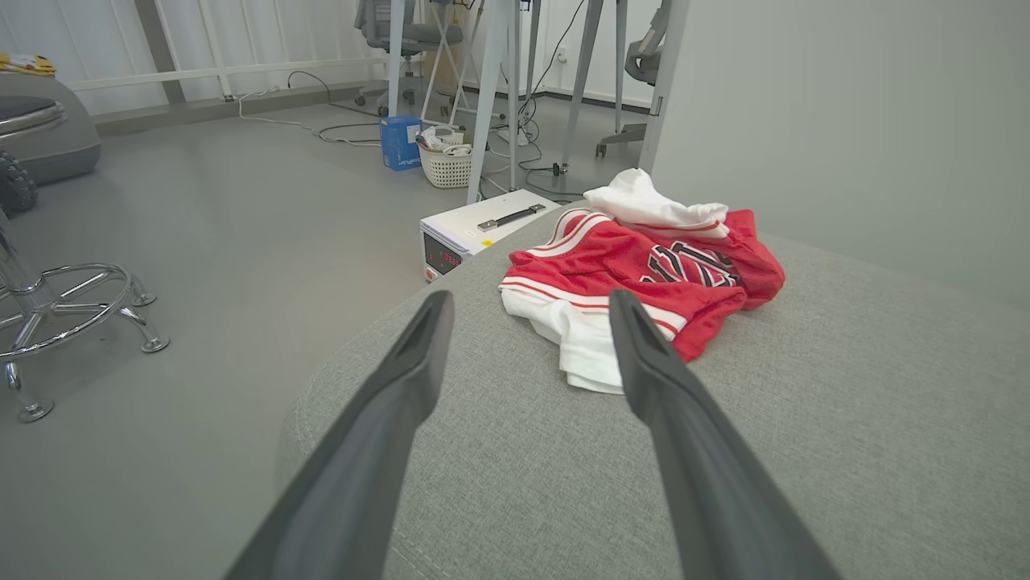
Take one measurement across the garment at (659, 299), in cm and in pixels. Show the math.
Physical size ≈ 15.4 cm
Edge pixels: (587, 208), (701, 353)
Size in the image = sqrt((701 - 587)^2 + (353 - 208)^2) = 184 px
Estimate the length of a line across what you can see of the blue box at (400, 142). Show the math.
Physical size ≈ 21.6 cm
Edge pixels: (400, 116), (401, 170)
Size in the image = sqrt((401 - 400)^2 + (170 - 116)^2) = 54 px
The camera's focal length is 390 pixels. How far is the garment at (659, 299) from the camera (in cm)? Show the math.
Distance from the camera = focal length * physical size / size in the image = 390 * 15.4 / 184 = 32.6 cm
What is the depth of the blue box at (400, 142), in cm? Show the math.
Distance from the camera = focal length * physical size / size in the image = 390 * 21.6 / 54 = 156.0 cm
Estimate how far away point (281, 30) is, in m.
2.356
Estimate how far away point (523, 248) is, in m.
0.434
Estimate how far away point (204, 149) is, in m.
2.009
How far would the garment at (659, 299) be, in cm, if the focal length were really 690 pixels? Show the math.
Distance from the camera = focal length * physical size / size in the image = 690 * 15.4 / 184 = 57.8 cm
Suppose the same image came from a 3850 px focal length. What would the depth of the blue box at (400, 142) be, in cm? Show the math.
Distance from the camera = focal length * physical size / size in the image = 3850 * 21.6 / 54 = 1540.0 cm
